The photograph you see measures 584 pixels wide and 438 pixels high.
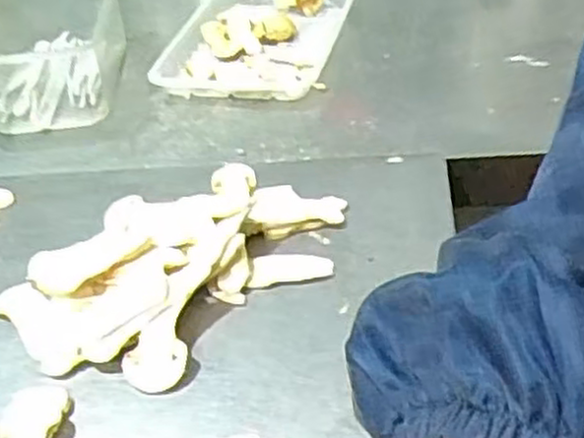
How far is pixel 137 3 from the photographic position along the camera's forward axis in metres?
0.771

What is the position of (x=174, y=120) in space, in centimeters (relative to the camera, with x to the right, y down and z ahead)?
(-8.7, -7.4, 59.1)

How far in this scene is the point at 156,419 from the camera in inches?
14.57

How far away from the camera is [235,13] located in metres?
0.705

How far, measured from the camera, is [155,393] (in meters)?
0.386

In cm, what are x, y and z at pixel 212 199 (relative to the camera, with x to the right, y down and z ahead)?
(-4.8, -1.2, 47.7)

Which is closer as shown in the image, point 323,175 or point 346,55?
point 323,175

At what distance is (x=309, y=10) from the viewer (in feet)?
2.294

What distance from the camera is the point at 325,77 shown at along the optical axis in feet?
2.022

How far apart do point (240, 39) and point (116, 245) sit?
273mm

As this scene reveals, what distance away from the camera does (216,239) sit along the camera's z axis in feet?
1.443

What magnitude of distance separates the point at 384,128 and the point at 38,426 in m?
0.309

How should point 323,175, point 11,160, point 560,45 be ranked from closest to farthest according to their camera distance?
point 323,175 < point 11,160 < point 560,45

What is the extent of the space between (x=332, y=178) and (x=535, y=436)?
1.016ft

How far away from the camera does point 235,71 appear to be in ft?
2.018

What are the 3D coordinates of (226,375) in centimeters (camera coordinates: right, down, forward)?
(-3.3, 8.0, 39.3)

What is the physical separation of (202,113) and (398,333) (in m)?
0.370

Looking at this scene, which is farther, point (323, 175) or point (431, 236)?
point (323, 175)

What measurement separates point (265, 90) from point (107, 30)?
0.190 m

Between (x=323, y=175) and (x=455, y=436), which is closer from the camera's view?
(x=455, y=436)

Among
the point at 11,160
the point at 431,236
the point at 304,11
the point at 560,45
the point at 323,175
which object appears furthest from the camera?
the point at 304,11

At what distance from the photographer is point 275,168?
1.752 feet

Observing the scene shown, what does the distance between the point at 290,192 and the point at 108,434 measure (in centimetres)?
18.6
